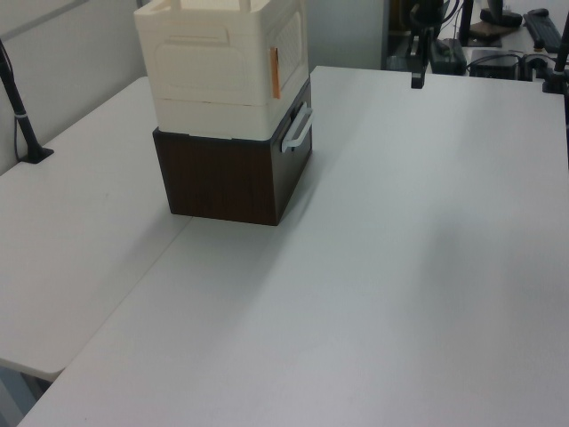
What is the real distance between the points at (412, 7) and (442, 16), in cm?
6.0
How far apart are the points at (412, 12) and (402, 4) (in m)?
0.027
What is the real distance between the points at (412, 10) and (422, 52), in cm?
8.2
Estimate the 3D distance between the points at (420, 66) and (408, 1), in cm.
11.3
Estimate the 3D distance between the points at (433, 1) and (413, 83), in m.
0.158
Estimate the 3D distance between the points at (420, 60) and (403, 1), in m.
0.106
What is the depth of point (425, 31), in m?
0.966
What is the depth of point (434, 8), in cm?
92.6
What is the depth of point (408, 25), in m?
0.955
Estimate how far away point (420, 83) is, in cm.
103.7
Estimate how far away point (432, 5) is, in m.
0.922
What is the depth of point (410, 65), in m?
0.983
